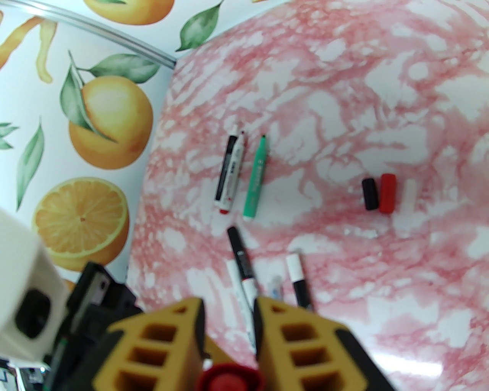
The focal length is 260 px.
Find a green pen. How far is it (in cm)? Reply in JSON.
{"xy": [260, 158], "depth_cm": 34.7}
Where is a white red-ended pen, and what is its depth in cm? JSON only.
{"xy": [230, 188], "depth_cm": 37.7}
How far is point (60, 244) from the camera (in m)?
0.567
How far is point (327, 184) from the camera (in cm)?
27.5
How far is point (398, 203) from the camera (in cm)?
20.9
